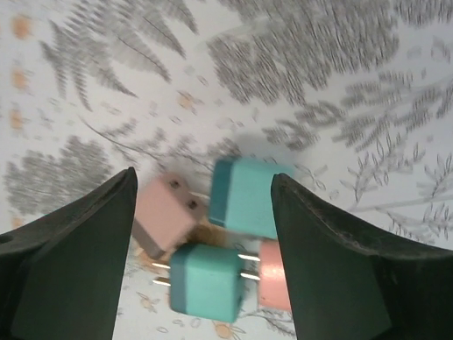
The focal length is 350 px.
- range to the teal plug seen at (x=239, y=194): 0.198 metres
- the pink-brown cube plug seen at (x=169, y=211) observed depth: 0.219 metres
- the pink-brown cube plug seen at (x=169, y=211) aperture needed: 0.049 metres
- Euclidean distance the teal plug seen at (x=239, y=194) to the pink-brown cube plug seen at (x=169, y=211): 0.049 metres
